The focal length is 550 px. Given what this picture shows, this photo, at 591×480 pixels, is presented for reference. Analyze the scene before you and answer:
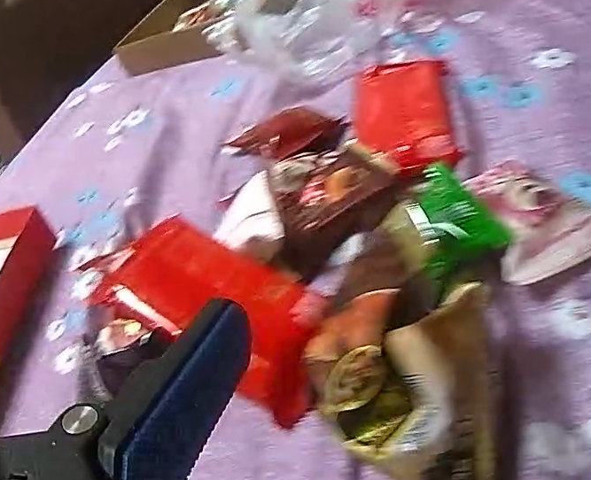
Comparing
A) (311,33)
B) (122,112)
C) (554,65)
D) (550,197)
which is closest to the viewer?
(550,197)

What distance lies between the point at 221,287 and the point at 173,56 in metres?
0.378

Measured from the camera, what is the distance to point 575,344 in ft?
0.570

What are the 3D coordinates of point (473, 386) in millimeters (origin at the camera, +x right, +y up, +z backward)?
(50, -45, -153)

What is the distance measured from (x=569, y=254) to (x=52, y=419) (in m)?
0.264

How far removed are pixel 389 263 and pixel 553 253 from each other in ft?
0.216

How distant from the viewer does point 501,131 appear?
0.889ft

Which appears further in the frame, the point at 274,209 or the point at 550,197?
the point at 274,209

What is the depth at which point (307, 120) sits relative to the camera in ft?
1.064

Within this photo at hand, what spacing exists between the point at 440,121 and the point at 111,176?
272 millimetres

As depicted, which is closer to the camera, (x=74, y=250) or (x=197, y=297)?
(x=197, y=297)

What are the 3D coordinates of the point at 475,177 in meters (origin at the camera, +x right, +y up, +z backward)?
(0.082, 0.028, -0.238)

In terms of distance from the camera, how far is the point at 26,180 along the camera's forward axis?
1.609ft

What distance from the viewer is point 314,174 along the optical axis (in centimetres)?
29.0

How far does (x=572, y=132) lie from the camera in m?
0.247

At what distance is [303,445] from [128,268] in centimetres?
11.2

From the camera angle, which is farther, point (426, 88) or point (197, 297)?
point (426, 88)

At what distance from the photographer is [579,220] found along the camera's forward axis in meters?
0.197

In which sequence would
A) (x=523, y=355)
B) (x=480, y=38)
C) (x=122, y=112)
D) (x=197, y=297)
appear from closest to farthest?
(x=523, y=355) → (x=197, y=297) → (x=480, y=38) → (x=122, y=112)

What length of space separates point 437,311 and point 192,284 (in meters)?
0.117

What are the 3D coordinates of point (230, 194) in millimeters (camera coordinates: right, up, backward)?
(-40, 26, -333)

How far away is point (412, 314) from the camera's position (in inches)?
6.76

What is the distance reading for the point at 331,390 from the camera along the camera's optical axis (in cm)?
16.8
